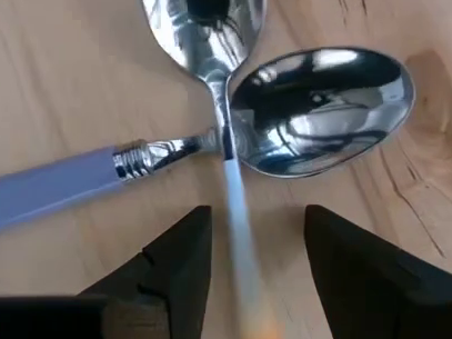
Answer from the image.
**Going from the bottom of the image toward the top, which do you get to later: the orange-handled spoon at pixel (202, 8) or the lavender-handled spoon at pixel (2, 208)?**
The orange-handled spoon

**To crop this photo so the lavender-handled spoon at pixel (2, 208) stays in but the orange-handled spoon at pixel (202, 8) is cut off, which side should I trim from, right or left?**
Right

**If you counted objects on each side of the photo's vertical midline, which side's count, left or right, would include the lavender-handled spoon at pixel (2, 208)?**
Left

